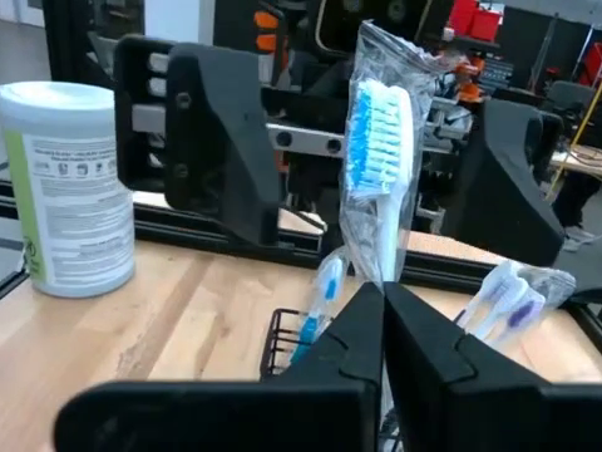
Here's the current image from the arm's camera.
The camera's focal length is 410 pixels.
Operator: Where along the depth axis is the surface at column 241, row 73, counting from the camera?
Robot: Approximately 134 mm.
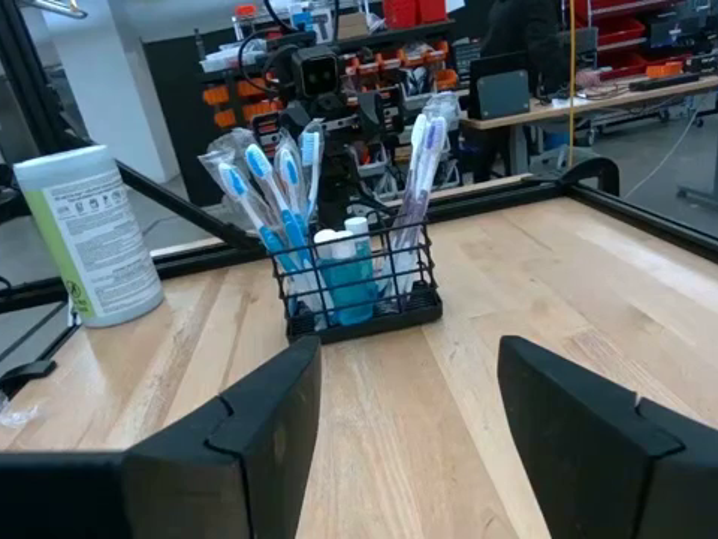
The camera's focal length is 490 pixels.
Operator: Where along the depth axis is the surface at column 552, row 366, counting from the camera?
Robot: Approximately 87 mm.
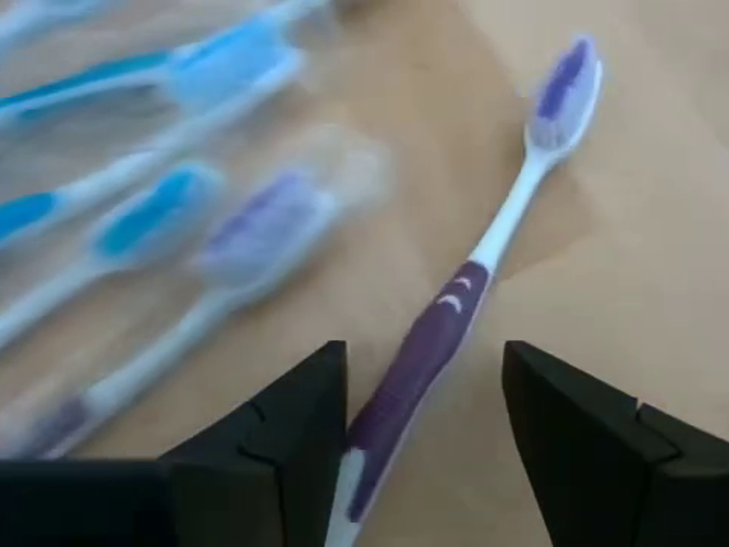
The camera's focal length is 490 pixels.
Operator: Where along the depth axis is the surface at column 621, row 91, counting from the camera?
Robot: Approximately 139 mm.
